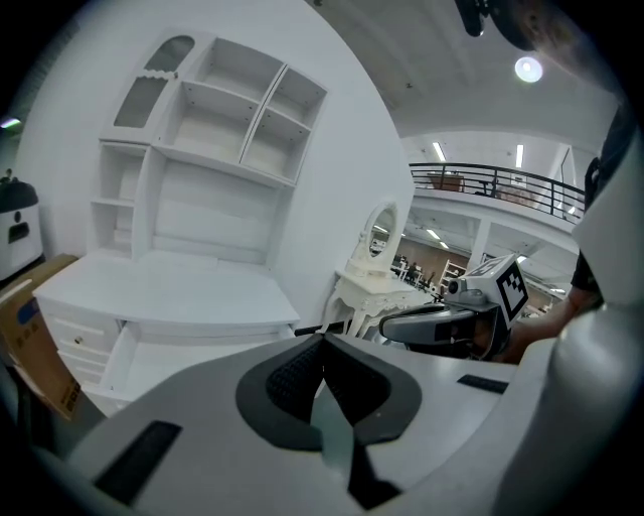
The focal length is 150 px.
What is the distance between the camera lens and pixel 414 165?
3.552 m

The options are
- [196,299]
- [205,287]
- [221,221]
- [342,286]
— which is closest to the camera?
[196,299]

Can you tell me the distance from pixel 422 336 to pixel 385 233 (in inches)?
72.08

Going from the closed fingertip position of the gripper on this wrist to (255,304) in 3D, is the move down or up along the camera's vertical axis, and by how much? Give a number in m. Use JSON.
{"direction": "down", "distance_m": 0.120}

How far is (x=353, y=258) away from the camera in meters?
1.506

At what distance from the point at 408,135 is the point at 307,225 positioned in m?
5.361

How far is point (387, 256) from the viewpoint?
1860 mm

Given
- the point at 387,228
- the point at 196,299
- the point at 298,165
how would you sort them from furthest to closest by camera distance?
the point at 387,228
the point at 298,165
the point at 196,299

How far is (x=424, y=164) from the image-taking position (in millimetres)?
3335

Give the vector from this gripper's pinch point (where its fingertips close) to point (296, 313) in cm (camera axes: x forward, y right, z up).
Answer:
(46.5, -10.2, -16.2)

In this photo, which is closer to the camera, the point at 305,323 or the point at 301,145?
the point at 301,145

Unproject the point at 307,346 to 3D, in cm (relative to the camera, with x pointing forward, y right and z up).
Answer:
(8.5, -0.8, -5.3)

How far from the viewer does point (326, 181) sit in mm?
1067

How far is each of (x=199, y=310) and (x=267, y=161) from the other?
0.858 metres

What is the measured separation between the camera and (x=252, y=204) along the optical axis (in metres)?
0.853

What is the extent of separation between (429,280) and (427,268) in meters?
0.494

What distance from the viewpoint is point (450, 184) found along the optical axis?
2.928 metres

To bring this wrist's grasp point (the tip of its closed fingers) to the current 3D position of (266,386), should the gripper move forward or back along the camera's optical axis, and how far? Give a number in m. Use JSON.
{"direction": "back", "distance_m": 0.061}

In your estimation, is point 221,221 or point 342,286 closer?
point 221,221

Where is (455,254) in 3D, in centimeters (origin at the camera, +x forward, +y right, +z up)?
(469.7, 516.4, 18.6)

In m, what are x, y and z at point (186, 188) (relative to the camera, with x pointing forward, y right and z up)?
(0.625, -0.726, 0.383)

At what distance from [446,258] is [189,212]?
7.041 meters

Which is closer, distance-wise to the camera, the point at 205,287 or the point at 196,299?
the point at 196,299

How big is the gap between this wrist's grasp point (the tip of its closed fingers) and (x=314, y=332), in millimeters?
1652

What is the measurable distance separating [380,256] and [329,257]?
2.543 ft

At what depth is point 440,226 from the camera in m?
4.421

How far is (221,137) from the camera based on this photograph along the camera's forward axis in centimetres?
61.9
